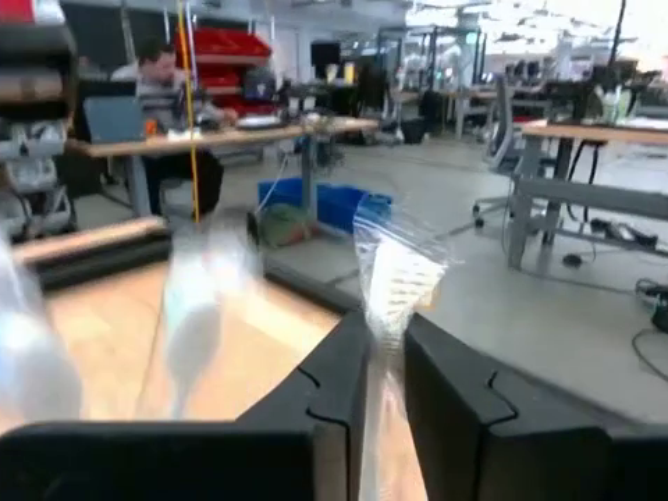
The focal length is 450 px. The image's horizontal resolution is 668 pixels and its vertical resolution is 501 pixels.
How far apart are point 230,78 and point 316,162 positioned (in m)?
2.028

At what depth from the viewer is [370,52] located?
5.387m

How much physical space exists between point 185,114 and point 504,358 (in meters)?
1.950

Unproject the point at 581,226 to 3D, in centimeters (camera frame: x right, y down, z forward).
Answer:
(145.0, -14.3, 262.2)

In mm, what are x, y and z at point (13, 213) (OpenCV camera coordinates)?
(-1270, -146, 1776)

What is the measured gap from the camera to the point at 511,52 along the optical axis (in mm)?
5001

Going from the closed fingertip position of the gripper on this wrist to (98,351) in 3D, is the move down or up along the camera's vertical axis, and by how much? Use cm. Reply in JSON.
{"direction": "down", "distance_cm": 6.6}

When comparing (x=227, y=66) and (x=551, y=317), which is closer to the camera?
(x=551, y=317)

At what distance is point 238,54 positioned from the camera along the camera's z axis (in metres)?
4.433

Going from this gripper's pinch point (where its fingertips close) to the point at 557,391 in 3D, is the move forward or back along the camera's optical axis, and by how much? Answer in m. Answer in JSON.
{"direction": "forward", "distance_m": 0.193}

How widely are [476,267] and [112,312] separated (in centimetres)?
241.7

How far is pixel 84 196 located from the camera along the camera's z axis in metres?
3.506

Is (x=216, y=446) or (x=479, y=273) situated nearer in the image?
(x=216, y=446)

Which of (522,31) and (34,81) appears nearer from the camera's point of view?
(34,81)

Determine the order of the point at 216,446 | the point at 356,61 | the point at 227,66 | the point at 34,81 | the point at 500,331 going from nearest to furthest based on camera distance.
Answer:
the point at 216,446
the point at 34,81
the point at 500,331
the point at 227,66
the point at 356,61

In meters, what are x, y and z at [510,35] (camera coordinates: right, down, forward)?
(1.952, -2.385, 4.965)

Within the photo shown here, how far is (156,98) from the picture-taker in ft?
7.829

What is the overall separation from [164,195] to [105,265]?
85.52 inches

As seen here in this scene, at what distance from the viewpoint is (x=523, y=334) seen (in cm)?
194.1

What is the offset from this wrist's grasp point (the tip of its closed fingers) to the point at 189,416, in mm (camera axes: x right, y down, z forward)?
(-109, 94, 197)

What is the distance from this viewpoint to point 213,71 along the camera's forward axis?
4.395 m

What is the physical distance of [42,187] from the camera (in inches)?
71.60

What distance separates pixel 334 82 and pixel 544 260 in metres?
3.171

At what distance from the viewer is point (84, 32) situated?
3.855 m

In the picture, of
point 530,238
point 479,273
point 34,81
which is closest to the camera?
point 34,81

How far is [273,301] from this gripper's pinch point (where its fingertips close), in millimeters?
362

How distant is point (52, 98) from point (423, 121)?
582.2 cm
